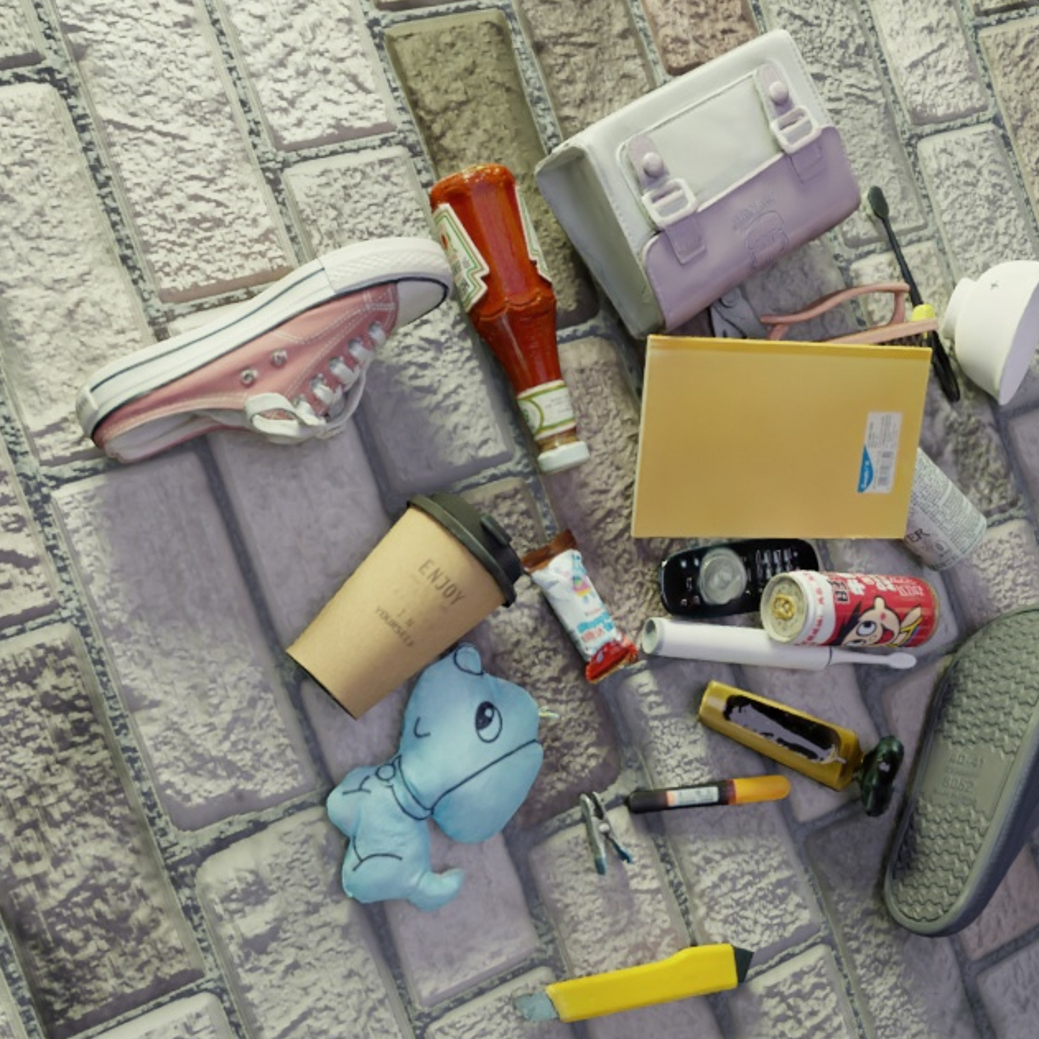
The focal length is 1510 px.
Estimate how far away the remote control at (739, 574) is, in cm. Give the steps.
Edges: (658, 591), (821, 562)
True size across the line of sight ~ 11.8 cm
Apparent size = sqrt((821 - 658)**2 + (591 - 562)**2) = 166 px
Distance = focal length * true size / apparent size = 1510 * 11.8 / 166 = 107.3 cm
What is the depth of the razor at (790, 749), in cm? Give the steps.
Edges: (697, 715), (897, 777)
True size across the line of sight ~ 15.0 cm
Apparent size = sqrt((897 - 697)**2 + (777 - 715)**2) = 209 px
Distance = focal length * true size / apparent size = 1510 * 15.0 / 209 = 108.4 cm
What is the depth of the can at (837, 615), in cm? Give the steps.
Edges: (759, 606), (938, 615)
True size across the line of sight ~ 13.0 cm
Apparent size = sqrt((938 - 759)**2 + (615 - 606)**2) = 179 px
Distance = focal length * true size / apparent size = 1510 * 13.0 / 179 = 109.7 cm
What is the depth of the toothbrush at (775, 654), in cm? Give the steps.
Edges: (638, 635), (915, 664)
True size across the line of sight ~ 20.2 cm
Apparent size = sqrt((915 - 638)**2 + (664 - 635)**2) = 279 px
Distance = focal length * true size / apparent size = 1510 * 20.2 / 279 = 109.3 cm
